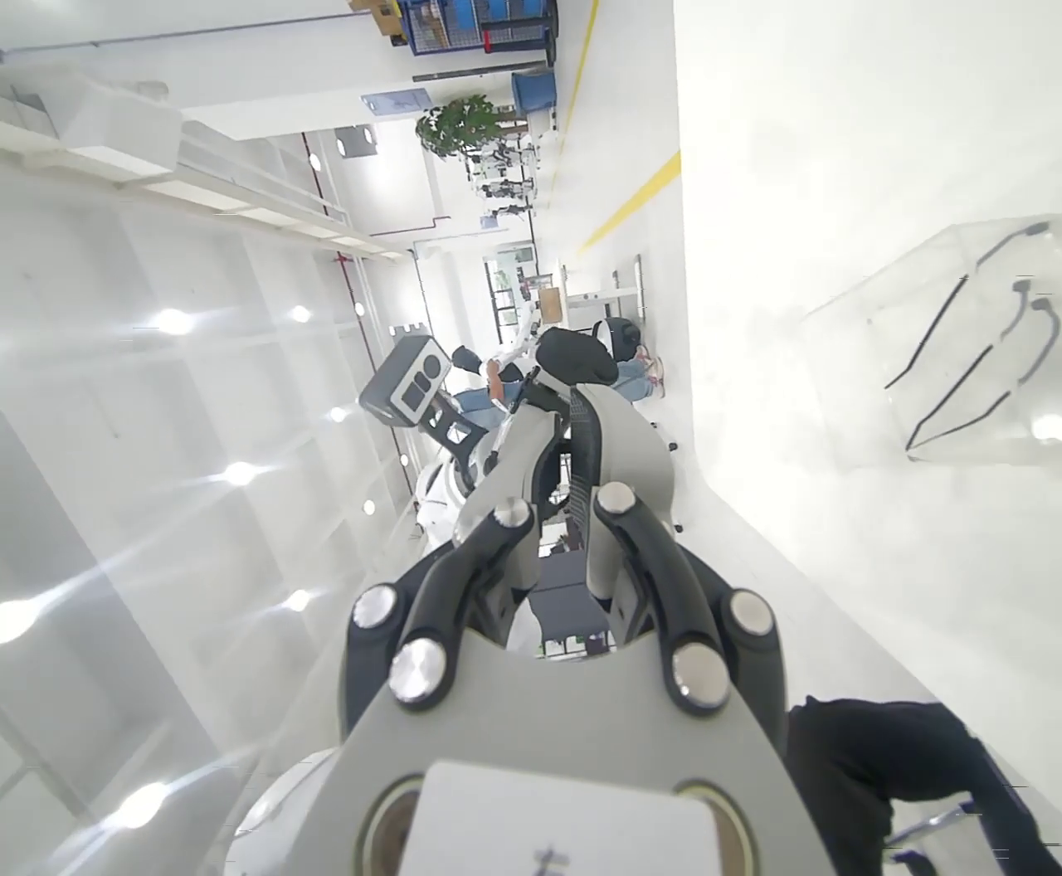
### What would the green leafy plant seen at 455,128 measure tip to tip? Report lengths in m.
Maybe 1.102m.

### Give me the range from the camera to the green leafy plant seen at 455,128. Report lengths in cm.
The green leafy plant seen at 455,128 sits about 476.6cm away.

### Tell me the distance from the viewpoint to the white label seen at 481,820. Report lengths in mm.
About 44mm from the camera.

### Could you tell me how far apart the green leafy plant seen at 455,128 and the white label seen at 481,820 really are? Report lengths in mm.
I get 6144mm.

